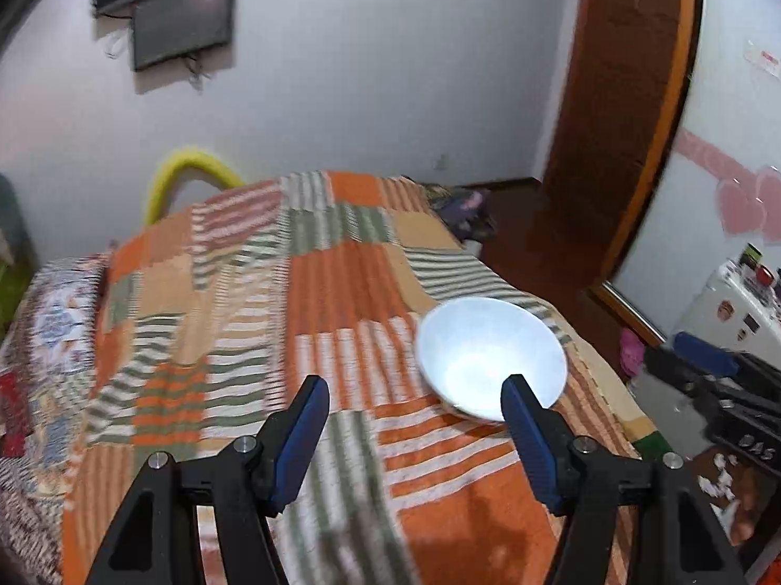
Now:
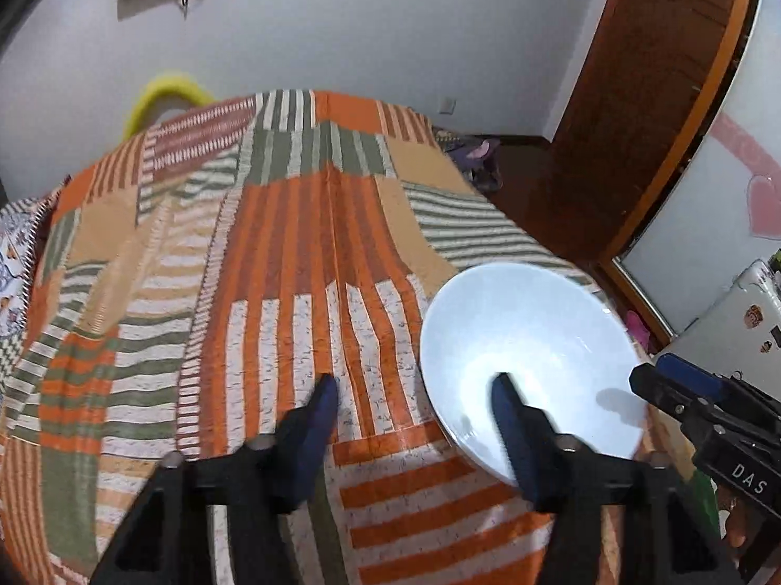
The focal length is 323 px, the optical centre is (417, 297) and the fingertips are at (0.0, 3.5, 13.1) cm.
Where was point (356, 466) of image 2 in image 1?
[387, 419]
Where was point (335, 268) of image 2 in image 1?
[363, 310]
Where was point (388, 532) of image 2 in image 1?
[407, 459]
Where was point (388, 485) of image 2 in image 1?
[405, 432]
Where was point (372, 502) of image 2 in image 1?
[396, 441]
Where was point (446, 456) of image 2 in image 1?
[441, 413]
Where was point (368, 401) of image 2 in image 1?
[390, 385]
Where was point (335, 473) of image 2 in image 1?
[374, 423]
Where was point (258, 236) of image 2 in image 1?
[307, 292]
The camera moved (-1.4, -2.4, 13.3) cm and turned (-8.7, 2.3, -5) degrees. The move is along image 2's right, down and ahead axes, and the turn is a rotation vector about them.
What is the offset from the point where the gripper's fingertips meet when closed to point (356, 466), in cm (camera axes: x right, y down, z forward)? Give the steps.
In image 1: (387, 419)
Lens distortion: too large to triangulate
Depth ≈ 15.0 cm
Right of the camera ≈ -3.2 cm
Down from the camera ≈ 8.9 cm
From the fingertips = (right, down, depth) − fingertips = (-3.2, 8.9, 15.0) − (0.0, 3.5, 13.1) = (-3.2, 5.4, 1.9) cm
Between the fingers? no
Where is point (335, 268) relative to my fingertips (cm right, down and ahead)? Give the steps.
In image 1: (363, 310)
Lens distortion: too large to triangulate
Depth ≈ 23.6 cm
Right of the camera = (x − centre x) × depth ÷ focal length = (335 − 417) × 23.6 ÷ 323 = -6.0 cm
Down from the camera = (y − centre y) × depth ÷ focal length = (268 − 297) × 23.6 ÷ 323 = -2.1 cm
From the fingertips = (right, down, depth) − fingertips = (-6.0, -2.1, 23.6) − (0.0, 3.5, 13.1) = (-6.0, -5.6, 10.5) cm
Between the fingers? no
